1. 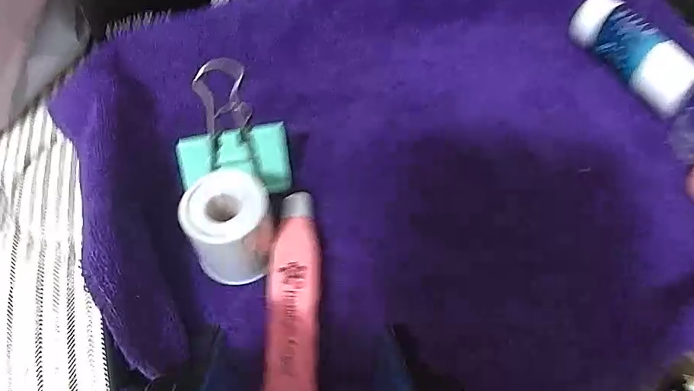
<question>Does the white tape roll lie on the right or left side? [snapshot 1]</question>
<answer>left</answer>
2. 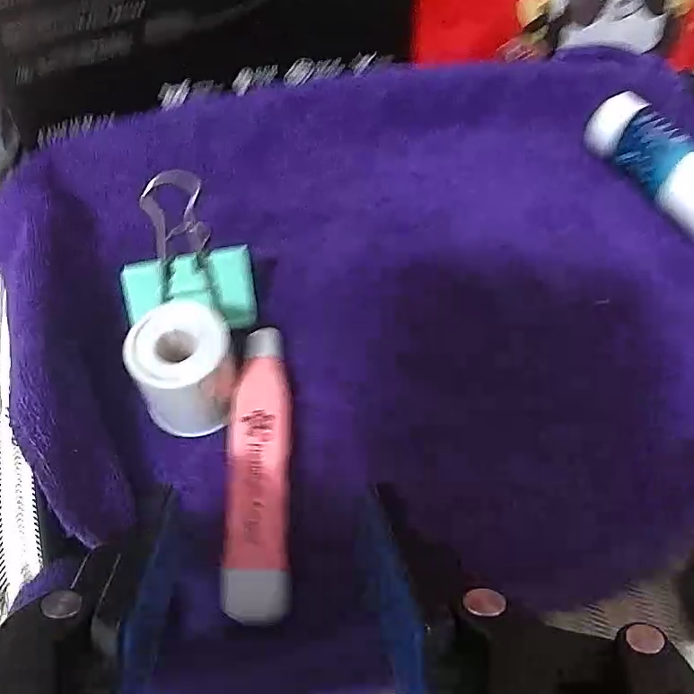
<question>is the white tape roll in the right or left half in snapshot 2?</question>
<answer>left</answer>
